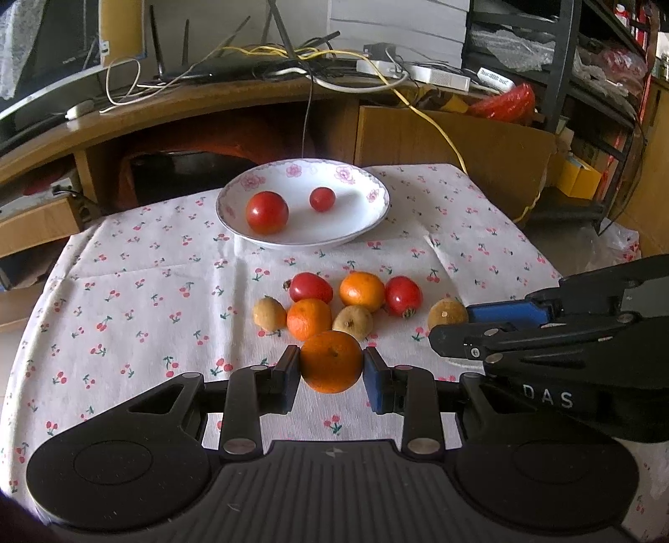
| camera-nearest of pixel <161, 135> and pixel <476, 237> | pixel <476, 237> |
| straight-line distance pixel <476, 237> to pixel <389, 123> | 20.1 cm |
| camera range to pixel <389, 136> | 40.3 cm |
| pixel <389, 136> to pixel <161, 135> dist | 35.4 cm |
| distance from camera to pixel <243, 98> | 33.2 cm |
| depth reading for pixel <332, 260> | 29.0 cm |
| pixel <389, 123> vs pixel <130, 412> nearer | pixel <130, 412> |
